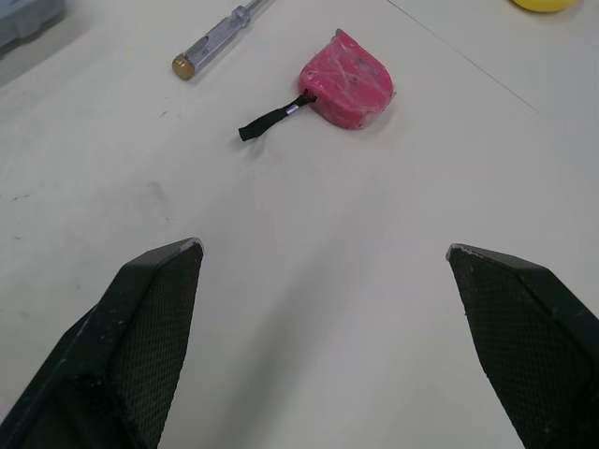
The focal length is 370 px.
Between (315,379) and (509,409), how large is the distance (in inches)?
4.77

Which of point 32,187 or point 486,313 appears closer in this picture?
point 486,313

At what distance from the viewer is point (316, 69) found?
0.235 metres

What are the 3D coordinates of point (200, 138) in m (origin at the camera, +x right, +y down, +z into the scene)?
(-0.059, -0.052, 0.215)

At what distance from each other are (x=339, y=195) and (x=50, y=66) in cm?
18.0

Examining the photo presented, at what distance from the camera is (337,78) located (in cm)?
23.9

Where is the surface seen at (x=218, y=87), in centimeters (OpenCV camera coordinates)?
(-5.2, -8.8, 23.0)

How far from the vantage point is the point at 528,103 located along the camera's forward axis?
0.315 meters

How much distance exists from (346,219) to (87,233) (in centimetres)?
14.1

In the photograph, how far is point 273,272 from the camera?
0.199 metres

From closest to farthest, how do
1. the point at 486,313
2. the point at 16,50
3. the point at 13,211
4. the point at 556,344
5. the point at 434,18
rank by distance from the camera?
the point at 556,344, the point at 486,313, the point at 13,211, the point at 16,50, the point at 434,18

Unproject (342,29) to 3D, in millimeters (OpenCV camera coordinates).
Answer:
(31, -152, 279)

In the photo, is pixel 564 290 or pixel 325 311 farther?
pixel 325 311

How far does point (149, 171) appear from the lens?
0.200 metres

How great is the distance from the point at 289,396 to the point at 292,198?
0.107 m

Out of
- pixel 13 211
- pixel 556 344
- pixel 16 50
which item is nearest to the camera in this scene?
pixel 556 344

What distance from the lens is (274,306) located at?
0.632 ft

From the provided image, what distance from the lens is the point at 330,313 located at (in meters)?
0.198

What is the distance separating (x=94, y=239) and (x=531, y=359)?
185mm

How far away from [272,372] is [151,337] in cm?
12.6

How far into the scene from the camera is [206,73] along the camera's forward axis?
9.11 inches

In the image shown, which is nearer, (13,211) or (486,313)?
(486,313)

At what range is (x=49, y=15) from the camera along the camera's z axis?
7.87 inches
